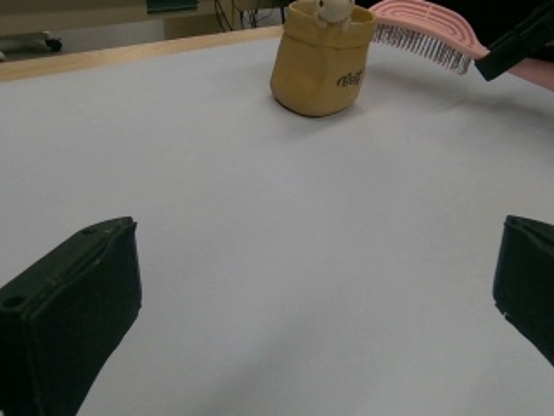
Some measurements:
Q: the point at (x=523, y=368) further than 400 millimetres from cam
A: No
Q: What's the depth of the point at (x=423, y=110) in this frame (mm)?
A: It's 368 millimetres away.
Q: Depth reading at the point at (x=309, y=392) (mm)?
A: About 150 millimetres from the camera.
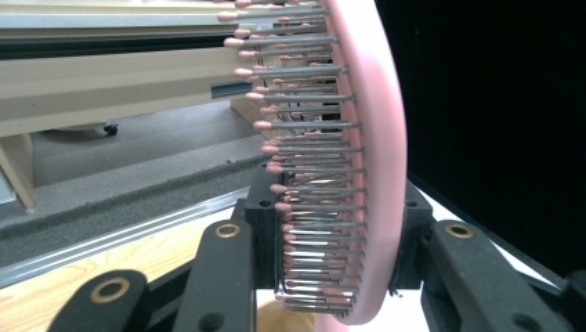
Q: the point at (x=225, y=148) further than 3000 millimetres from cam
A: No
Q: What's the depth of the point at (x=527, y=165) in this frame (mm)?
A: It's 746 millimetres away.
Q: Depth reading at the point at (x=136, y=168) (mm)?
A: About 1487 millimetres from the camera.
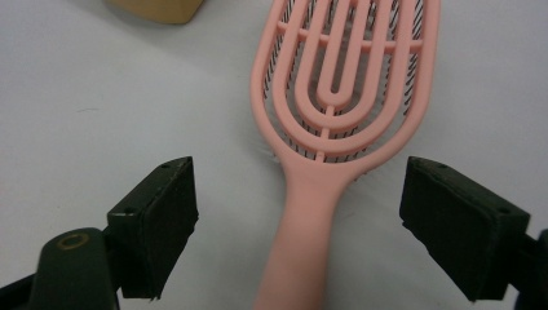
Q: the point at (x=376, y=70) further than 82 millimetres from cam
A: Yes
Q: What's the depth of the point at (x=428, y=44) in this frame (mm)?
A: It's 114 millimetres away.
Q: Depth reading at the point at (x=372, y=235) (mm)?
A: About 130 millimetres from the camera.
